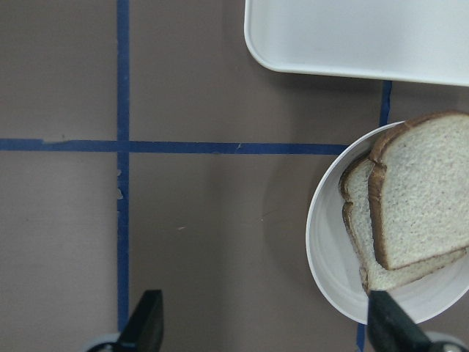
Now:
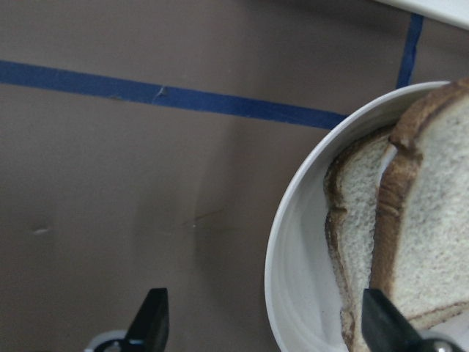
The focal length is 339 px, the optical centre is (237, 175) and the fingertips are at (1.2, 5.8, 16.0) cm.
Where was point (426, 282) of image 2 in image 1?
[408, 242]
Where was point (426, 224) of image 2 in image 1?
[399, 204]
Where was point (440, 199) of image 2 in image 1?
[404, 189]
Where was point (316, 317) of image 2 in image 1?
[343, 273]
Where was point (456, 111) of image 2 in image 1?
[402, 140]
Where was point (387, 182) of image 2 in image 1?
[371, 183]
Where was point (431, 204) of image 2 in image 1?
[398, 193]
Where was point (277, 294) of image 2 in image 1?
[316, 258]
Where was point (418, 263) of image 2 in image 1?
[400, 230]
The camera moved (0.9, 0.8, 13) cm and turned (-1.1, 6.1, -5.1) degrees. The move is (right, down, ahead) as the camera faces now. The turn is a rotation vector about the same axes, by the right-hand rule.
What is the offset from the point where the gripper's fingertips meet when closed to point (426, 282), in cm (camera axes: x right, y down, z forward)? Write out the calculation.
Same point in image 1: (408, 242)
Lens distortion: small
Corrected for the turn = (408, 242) rotated by (1.1, -6.1, 5.1) degrees = (358, 245)
Parallax in x = 358 - 426 = -68 px
Pixels from centre = 358 - 237 = 121 px
Depth = (focal length · move right - pixels from centre · move ahead) / parallax = (339 · 0.9 - 121 · 13) / (-68) = (305.1 - 1573) / (-68) = -1267.9 / (-68) = 18.6 cm
Right of the camera = (x - centre x) · depth / focal length = (426 - 237) · 18.6 / 339 = 10.4 cm
Down from the camera = (y - centre y) · depth / focal length = (282 - 175) · 18.6 / 339 = 5.9 cm
Offset = (right, down, depth) - fingertips = (10.4, 5.9, 18.6) - (1.2, 5.8, 16.0) = (9.2, 0.1, 2.6) cm
Would the fingertips close on that exact spot? no
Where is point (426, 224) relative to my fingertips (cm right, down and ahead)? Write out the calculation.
Same point in image 1: (399, 204)
Lens distortion: small
Corrected for the turn = (399, 204) rotated by (1.1, -6.1, 5.1) degrees = (354, 208)
Parallax in x = 354 - 426 = -72 px
Pixels from centre = 354 - 237 = 117 px
Depth = (focal length · move right - pixels from centre · move ahead) / parallax = (339 · 0.9 - 117 · 13) / (-72) = (305.1 - 1521) / (-72) = -1215.9 / (-72) = 16.9 cm
Right of the camera = (x - centre x) · depth / focal length = (426 - 237) · 16.9 / 339 = 9.4 cm
Down from the camera = (y - centre y) · depth / focal length = (224 - 175) · 16.9 / 339 = 2.4 cm
Offset = (right, down, depth) - fingertips = (9.4, 2.4, 16.9) - (1.2, 5.8, 16.0) = (8.2, -3.4, 0.9) cm
Would the fingertips close on that exact spot? no
